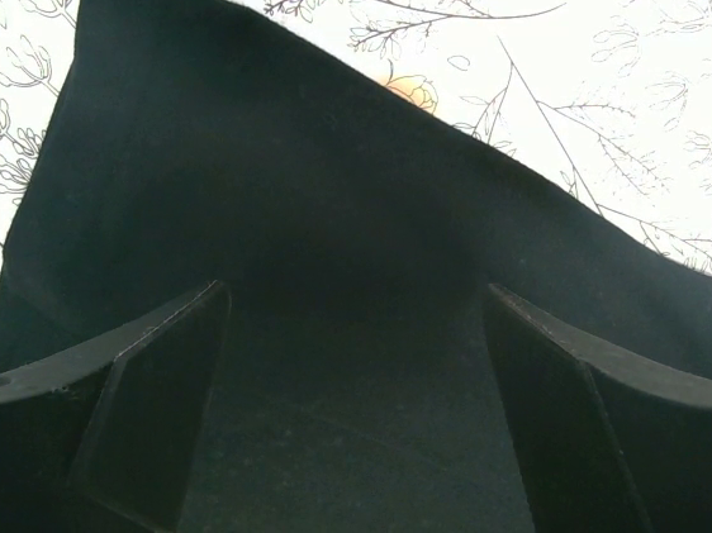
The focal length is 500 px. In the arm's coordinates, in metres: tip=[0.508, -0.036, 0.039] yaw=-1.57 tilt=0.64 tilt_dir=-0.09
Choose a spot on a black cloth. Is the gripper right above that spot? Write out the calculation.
Black cloth: at (216, 150)
Going straight down, the gripper lands at: (348, 276)
Error right in the image: about -0.041 m
Error up in the image: about 0.041 m
Image right, in the arm's axes = (cos(yaw), sin(yaw)) = (cos(-1.57), sin(-1.57)) = (0.001, -1.000)
Image up, in the arm's axes = (-sin(yaw), cos(yaw)) = (1.000, 0.001)
Move = error right * image right + error up * image up = -0.041 * (0.001, -1.000) + 0.041 * (1.000, 0.001) = (0.041, 0.041) m
New position = tip + move = (0.508, -0.036) + (0.041, 0.041) = (0.549, 0.005) m
Length of the move = sqrt(0.041^2 + 0.041^2) = 0.058 m
Lined up (within 0.02 m)? 0.058 >= 0.02, so no
